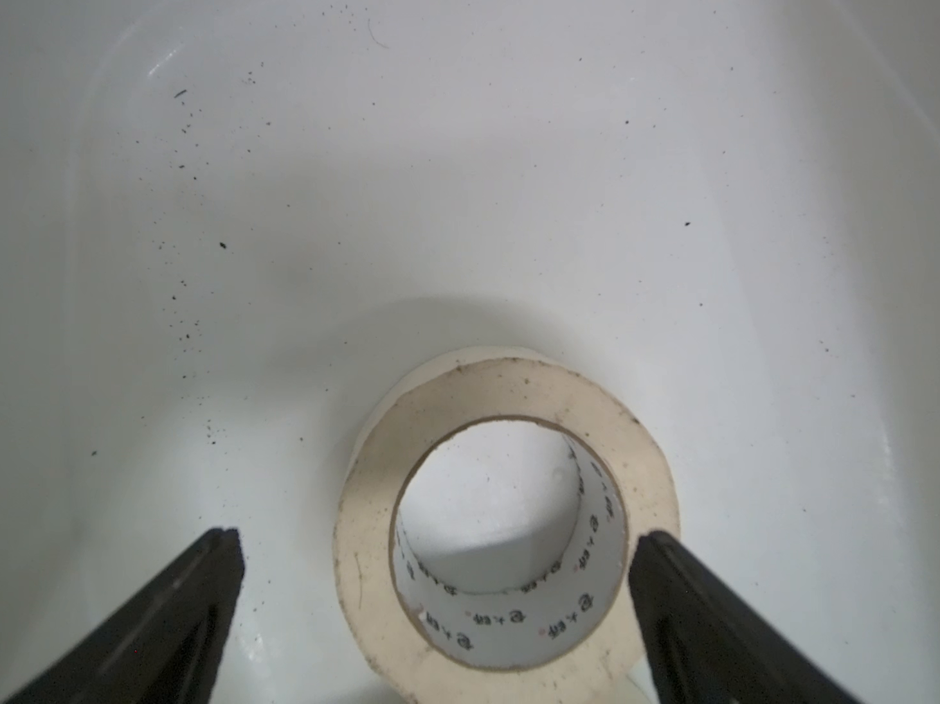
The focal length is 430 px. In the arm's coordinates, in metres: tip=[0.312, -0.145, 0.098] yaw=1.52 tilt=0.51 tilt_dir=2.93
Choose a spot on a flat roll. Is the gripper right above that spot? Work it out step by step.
Flat roll: at (372, 506)
Spot straight below the gripper: (426, 450)
Error right in the picture ≈ -0.020 m
Error up in the picture ≈ -0.007 m
Picture right, in the arm's axes = (cos(yaw), sin(yaw)) = (cos(1.52), sin(1.52)) = (0.051, 0.999)
Picture up, in the arm's axes = (-sin(yaw), cos(yaw)) = (-0.999, 0.051)
Move = error right × picture right + error up × picture up = -0.020 × (0.051, 0.999) + (-0.007) × (-0.999, 0.051) = (0.006, -0.020) m
New position = tip + move = (0.312, -0.145) + (0.006, -0.020) = (0.318, -0.165) m
Distance to move = √(0.006² + (-0.020)²) = 0.021 m
Lined up (within 0.02 m)? 0.021 ≥ 0.02, so no
